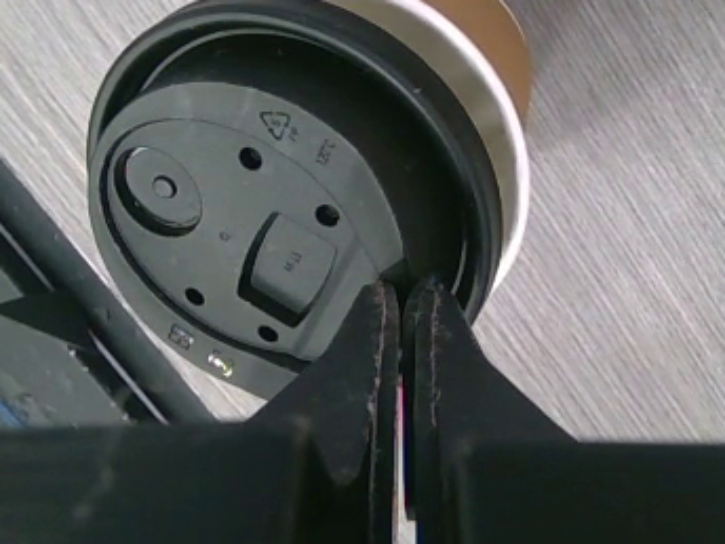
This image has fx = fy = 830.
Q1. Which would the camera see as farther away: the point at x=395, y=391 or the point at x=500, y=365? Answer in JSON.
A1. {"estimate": "point at x=500, y=365"}

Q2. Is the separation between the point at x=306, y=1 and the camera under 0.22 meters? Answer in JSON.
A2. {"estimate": true}

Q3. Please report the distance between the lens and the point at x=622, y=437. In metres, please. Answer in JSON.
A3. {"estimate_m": 0.305}

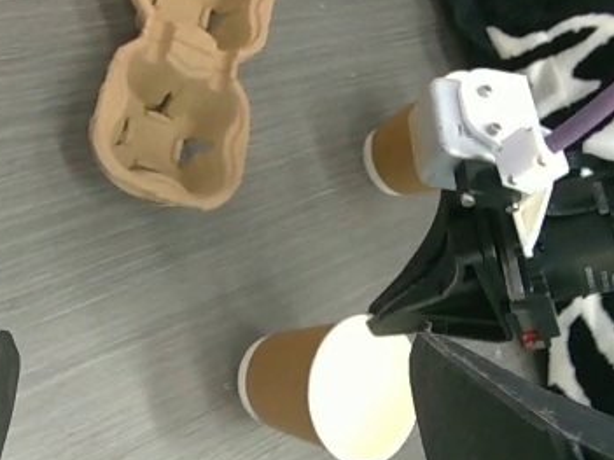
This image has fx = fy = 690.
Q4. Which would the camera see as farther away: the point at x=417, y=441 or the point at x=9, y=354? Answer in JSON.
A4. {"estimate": "point at x=417, y=441"}

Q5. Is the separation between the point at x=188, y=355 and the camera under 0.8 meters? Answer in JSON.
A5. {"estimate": true}

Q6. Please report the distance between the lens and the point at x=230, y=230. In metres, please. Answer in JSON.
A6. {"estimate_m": 0.497}

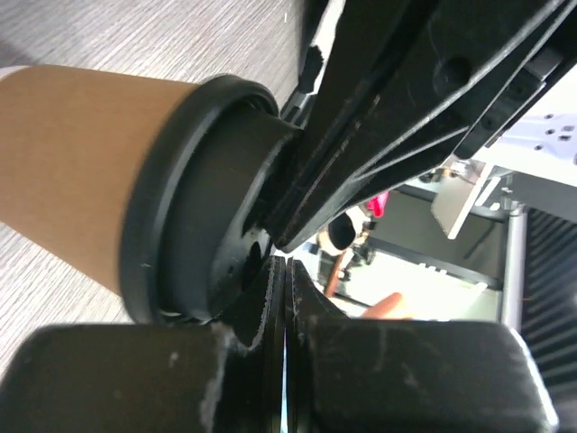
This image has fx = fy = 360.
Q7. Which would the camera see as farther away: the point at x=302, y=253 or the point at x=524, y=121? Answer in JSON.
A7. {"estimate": "point at x=302, y=253"}

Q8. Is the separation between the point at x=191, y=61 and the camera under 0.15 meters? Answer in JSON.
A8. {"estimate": false}

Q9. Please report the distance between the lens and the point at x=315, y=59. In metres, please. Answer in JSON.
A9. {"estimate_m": 0.405}

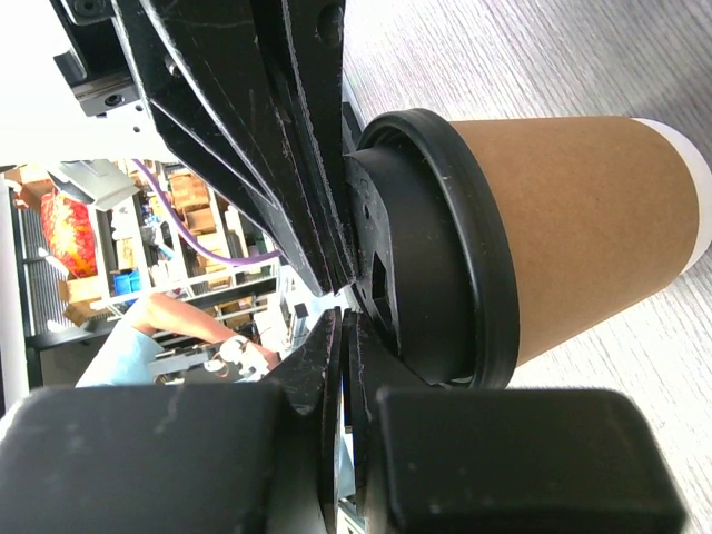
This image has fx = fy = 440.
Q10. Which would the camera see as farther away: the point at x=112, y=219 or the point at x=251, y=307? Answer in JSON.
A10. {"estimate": "point at x=251, y=307"}

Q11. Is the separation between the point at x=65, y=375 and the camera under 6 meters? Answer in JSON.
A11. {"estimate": true}

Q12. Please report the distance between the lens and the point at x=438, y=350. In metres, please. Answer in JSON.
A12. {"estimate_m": 0.105}

